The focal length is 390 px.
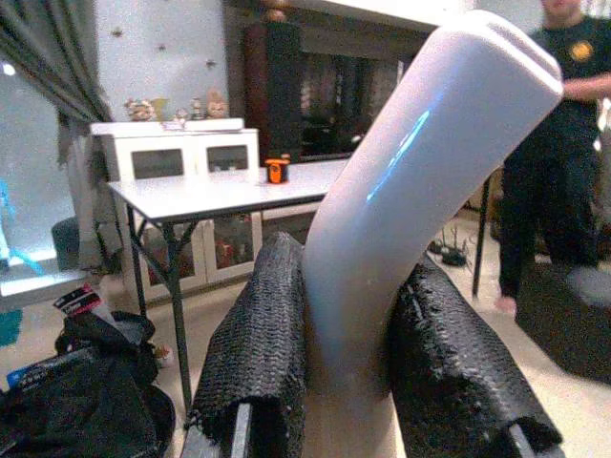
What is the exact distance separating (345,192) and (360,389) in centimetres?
4.0

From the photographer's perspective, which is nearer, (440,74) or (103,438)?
(440,74)

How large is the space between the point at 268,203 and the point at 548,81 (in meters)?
1.02

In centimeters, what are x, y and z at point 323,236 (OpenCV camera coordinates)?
(0.3, 0.2, 7.4)

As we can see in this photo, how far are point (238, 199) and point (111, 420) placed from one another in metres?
0.63

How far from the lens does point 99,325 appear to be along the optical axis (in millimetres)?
1169

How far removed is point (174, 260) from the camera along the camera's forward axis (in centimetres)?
101.0

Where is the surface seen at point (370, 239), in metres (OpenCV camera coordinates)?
(0.012, 0.002, 0.068)

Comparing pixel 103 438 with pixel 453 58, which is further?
pixel 103 438

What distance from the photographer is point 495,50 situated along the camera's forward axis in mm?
62

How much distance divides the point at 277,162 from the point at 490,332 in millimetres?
1285

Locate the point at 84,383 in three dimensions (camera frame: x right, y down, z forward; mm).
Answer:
(-586, 417, 1025)

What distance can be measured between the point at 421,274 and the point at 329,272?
1.9cm

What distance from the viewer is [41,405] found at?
92.5cm

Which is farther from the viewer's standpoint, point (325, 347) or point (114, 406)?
point (114, 406)

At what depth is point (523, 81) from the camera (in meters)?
0.06

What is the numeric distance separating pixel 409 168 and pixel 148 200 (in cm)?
112.6

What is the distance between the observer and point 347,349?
0.244 ft

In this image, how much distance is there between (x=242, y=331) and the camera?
6.2 cm

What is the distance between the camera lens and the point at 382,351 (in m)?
0.08

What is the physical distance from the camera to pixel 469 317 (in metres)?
0.07
